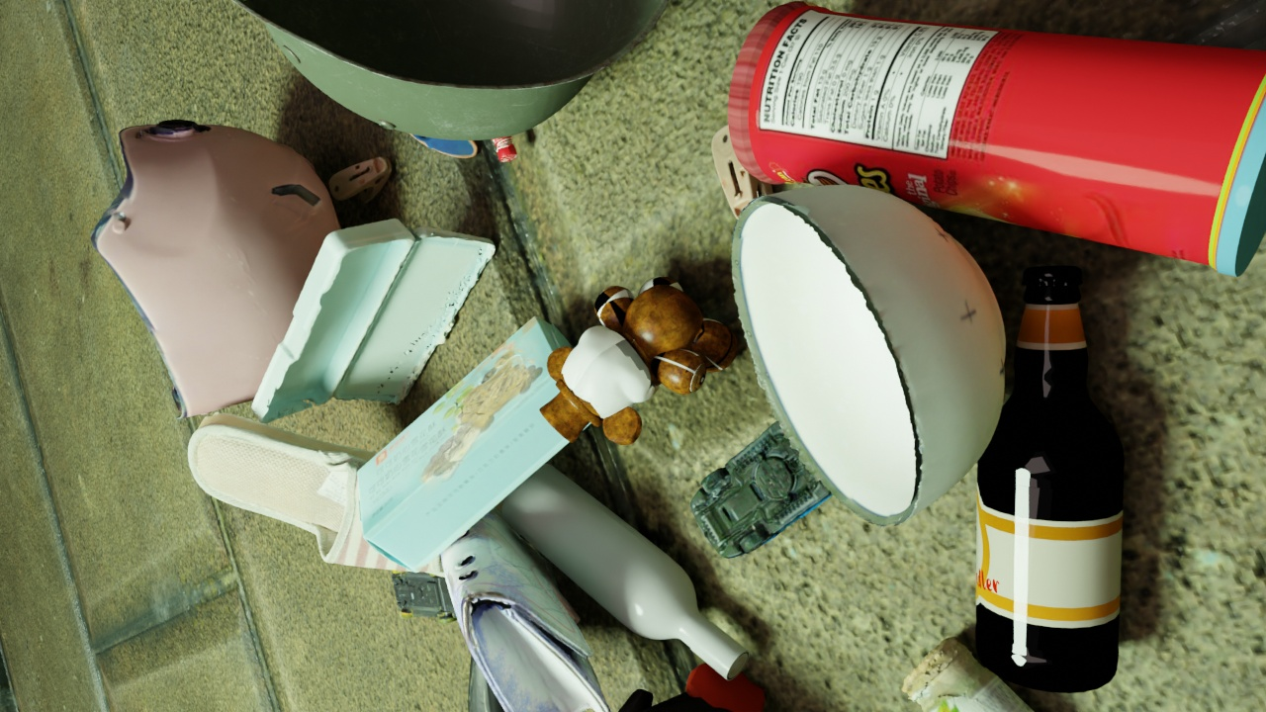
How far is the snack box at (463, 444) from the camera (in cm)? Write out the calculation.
Edge pixels: (361, 521), (567, 342)
Actual size ≈ 18.1 cm
Size in pixels = √((567 − 361)² + (521 − 342)²) = 273 px
Focal length ≈ 910 px
Depth = focal length × actual size ÷ size in pixels = 910 × 18.1 ÷ 273 = 60.3 cm
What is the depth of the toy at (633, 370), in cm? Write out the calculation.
Edge pixels: (690, 295), (566, 439)
Actual size ≈ 11.1 cm
Size in pixels = √((690 − 566)² + (439 − 295)²) = 190 px
Depth = focal length × actual size ÷ size in pixels = 910 × 11.1 ÷ 190 = 53.2 cm
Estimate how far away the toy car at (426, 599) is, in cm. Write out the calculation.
Edge pixels: (394, 596), (449, 596)
Actual size ≈ 4.7 cm
Size in pixels = 449 − 394 = 55 px
Depth = focal length × actual size ÷ size in pixels = 910 × 4.7 ÷ 55 = 77.8 cm
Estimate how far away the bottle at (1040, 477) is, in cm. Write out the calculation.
Edge pixels: (1058, 264), (1048, 692)
Actual size ≈ 19.0 cm
Size in pixels = √((1058 − 1048)² + (692 − 264)²) = 428 px
Depth = focal length × actual size ÷ size in pixels = 910 × 19.0 ÷ 428 = 40.4 cm
